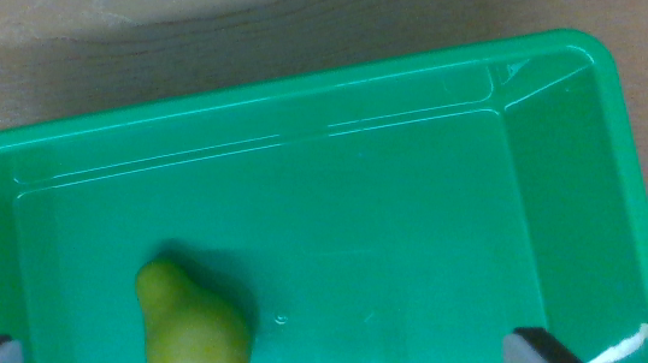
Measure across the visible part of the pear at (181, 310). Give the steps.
Physical size ~ 6.3 cm
Edges: (142, 310), (239, 310)
Apparent size = 239 - 142 = 97 px
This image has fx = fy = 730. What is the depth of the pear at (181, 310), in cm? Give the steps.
Distance from the camera = focal length * physical size / apparent size = 730 * 6.3 / 97 = 47.4 cm
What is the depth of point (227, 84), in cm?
52.0
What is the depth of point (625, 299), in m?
0.381
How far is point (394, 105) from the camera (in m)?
0.479
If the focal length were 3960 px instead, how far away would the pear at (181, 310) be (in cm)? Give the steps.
Distance from the camera = focal length * physical size / apparent size = 3960 * 6.3 / 97 = 257.2 cm
